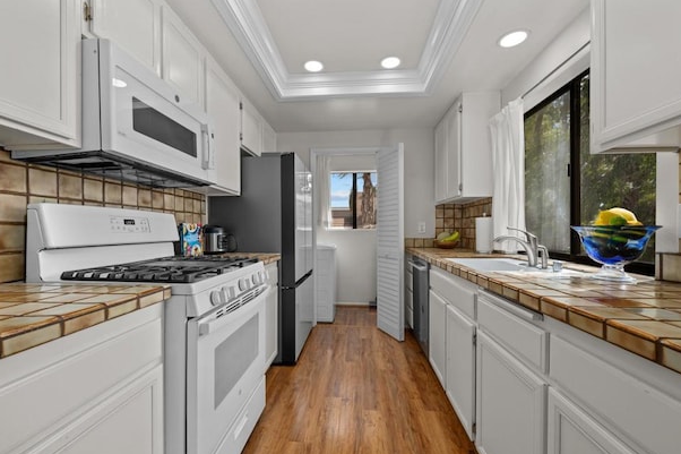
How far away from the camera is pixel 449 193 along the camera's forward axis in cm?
313

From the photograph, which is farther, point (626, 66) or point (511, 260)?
point (511, 260)

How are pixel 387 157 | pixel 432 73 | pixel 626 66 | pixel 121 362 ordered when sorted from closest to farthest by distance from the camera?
pixel 121 362, pixel 626 66, pixel 432 73, pixel 387 157

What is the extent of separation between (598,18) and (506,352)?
1.19 metres

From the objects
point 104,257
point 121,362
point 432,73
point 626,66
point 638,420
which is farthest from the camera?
point 432,73

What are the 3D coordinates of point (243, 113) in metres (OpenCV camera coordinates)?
(-0.80, -0.94, 2.67)

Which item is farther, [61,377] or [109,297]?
[109,297]

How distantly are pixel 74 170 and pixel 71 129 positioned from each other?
1.35 ft

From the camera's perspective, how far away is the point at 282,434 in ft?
5.51

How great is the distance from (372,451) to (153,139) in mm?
1749

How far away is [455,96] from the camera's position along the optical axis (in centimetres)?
285

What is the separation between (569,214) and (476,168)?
0.87m

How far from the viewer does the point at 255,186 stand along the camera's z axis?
8.44ft

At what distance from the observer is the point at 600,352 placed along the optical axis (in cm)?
73

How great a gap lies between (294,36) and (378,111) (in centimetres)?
121

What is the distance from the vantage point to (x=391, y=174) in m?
3.23

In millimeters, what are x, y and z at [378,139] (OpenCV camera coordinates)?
(447, -1031, 3836)

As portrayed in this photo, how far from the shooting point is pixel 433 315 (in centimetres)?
228

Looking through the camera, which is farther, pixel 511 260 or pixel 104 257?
pixel 511 260

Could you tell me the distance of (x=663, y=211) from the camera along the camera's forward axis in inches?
48.0

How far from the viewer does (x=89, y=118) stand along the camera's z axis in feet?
3.66

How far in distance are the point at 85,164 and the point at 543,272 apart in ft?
6.89

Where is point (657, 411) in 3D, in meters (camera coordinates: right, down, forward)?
(0.57, 0.33, 0.59)
